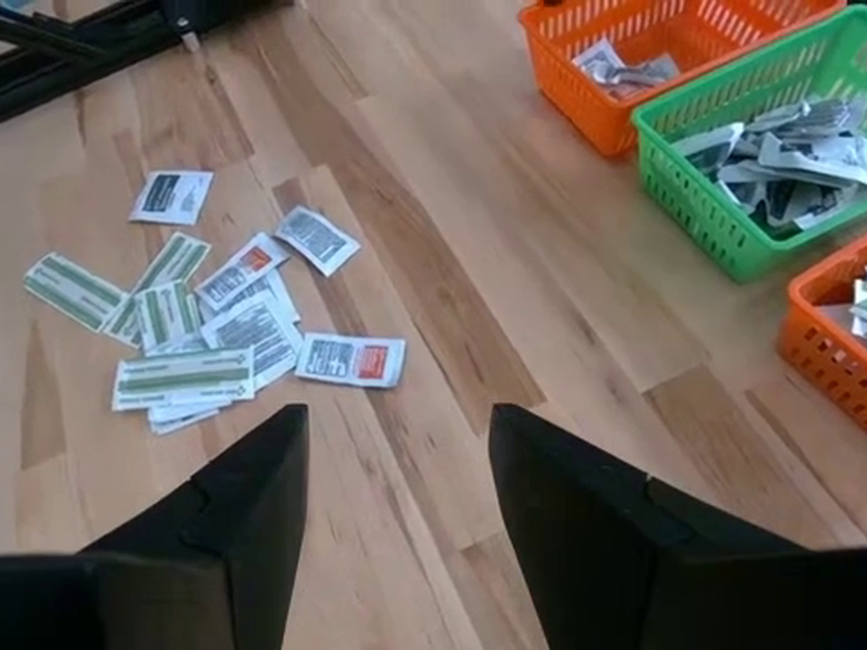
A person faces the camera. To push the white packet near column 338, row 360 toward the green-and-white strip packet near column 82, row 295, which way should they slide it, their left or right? right
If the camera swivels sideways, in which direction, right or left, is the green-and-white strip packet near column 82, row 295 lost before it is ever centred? right
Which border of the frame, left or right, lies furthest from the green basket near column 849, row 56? left
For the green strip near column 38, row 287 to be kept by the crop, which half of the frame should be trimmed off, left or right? right
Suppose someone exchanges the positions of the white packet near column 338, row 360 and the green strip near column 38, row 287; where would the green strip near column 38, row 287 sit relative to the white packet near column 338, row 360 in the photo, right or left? right
